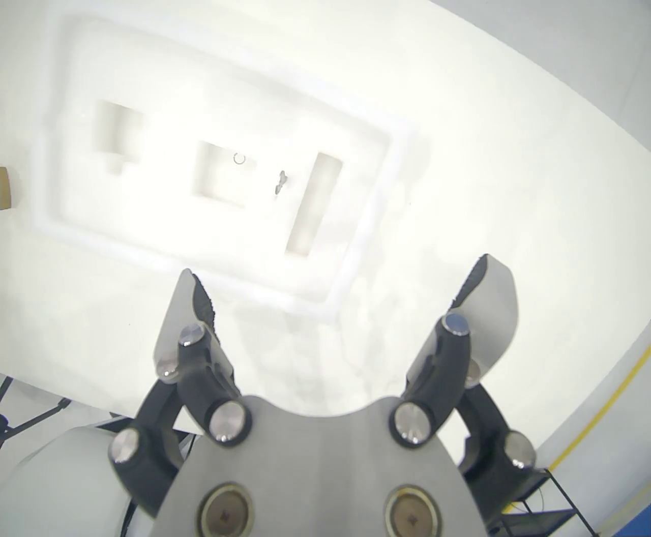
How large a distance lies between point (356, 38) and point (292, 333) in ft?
1.01

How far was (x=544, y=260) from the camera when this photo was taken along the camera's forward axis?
0.28 m

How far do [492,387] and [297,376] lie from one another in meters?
0.29

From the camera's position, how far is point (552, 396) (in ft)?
1.21

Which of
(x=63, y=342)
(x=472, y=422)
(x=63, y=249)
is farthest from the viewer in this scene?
(x=63, y=342)

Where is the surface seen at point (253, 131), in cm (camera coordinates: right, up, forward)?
(-5.9, 10.5, 19.8)

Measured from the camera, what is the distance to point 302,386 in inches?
13.26

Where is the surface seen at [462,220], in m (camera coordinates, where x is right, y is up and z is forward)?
(0.148, 0.041, 0.260)

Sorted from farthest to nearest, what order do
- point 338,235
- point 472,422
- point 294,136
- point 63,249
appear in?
point 63,249 → point 338,235 → point 294,136 → point 472,422

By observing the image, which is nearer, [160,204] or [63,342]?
[160,204]

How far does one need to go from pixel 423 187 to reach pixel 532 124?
0.12 m

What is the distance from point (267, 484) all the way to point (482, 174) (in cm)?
29.3

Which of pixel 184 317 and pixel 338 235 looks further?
pixel 338 235

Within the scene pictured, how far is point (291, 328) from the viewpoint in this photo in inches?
11.91

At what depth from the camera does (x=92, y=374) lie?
12.60 inches

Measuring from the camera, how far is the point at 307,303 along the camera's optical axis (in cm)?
28.1

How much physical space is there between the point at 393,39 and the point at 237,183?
18.3cm

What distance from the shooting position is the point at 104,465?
0.34 metres

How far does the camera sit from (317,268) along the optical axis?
0.23 m

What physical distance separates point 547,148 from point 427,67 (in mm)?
151

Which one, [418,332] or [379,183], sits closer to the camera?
[379,183]

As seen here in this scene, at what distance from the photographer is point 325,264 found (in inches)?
9.10

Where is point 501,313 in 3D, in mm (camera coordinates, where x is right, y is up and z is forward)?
(61, -19, 83)
